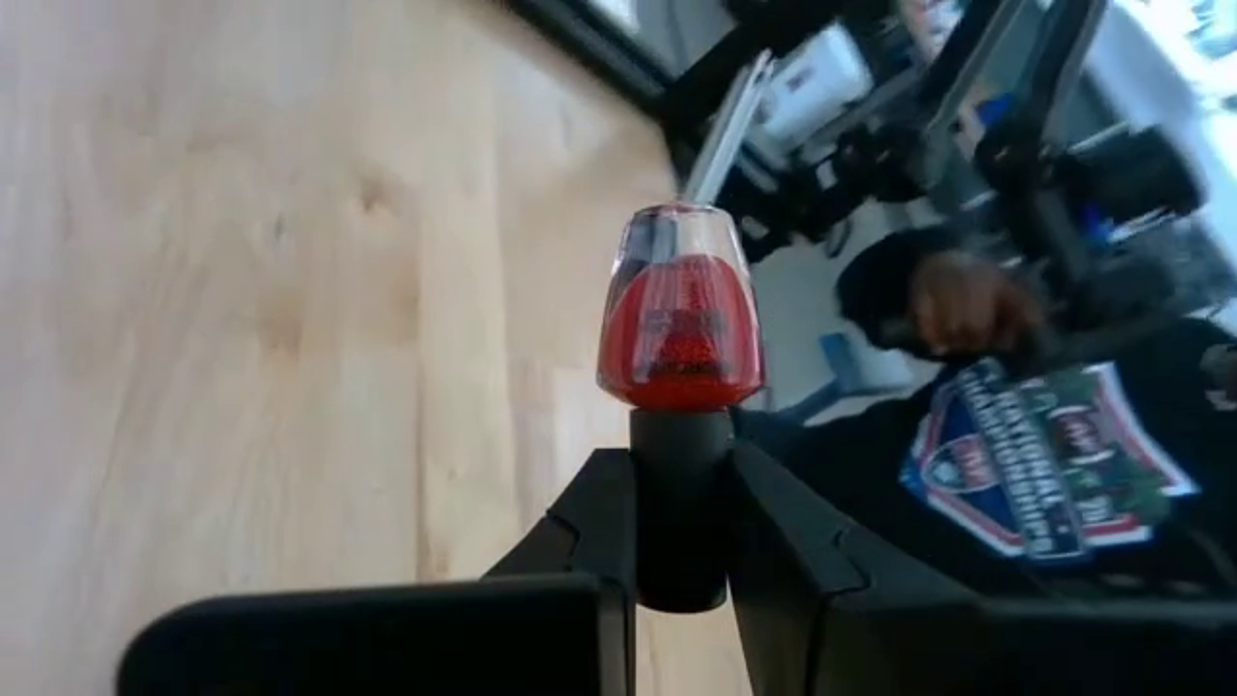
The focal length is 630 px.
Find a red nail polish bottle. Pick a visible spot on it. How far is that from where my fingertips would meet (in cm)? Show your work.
Where the fingertips would meet: pixel (681, 463), depth ≈ 11.0 cm
Red nail polish bottle: pixel (681, 323), depth ≈ 9.1 cm
Ahead = object depth - fingertip depth = 9.1 - 11.0 = -1.9 cm
Right of the fingertips ≈ -0.2 cm
Down from the fingertips ≈ -2.3 cm
Total distance = √(ahead² + right² + down²) = √((-1.9)² + (-0.2)² + (-2.3)²) = 3.0 cm
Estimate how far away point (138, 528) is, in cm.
16.7
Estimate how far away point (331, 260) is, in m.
0.247
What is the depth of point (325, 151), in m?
0.267
